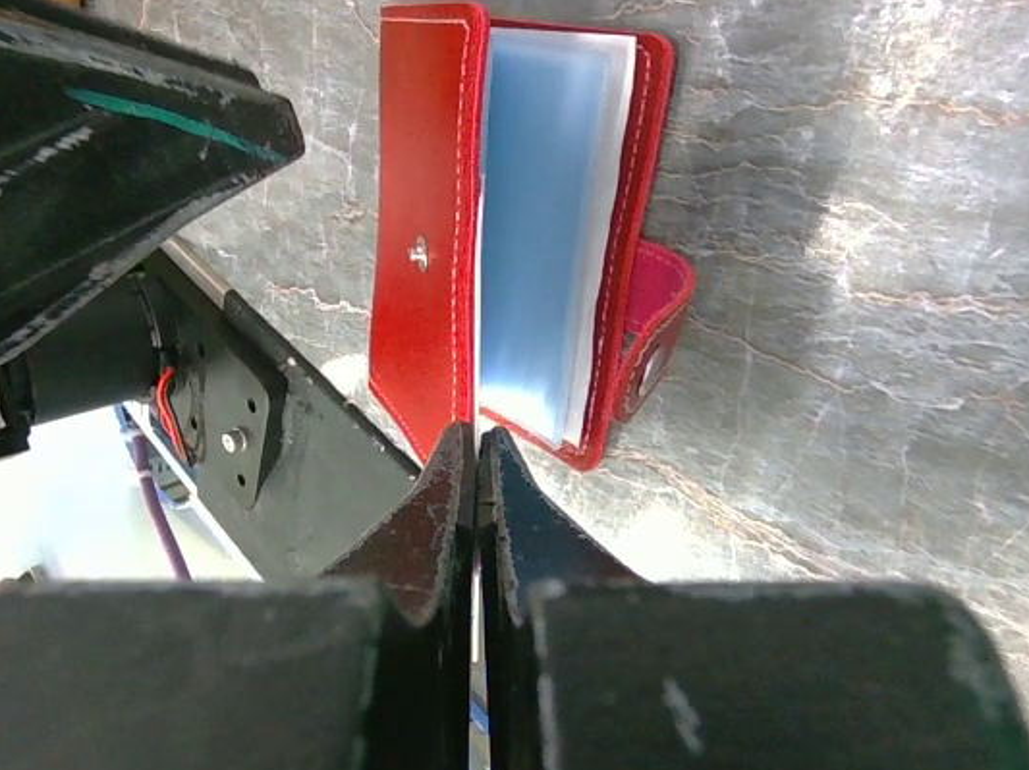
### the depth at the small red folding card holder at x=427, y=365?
17.2 cm

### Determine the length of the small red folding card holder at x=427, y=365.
9.6 cm

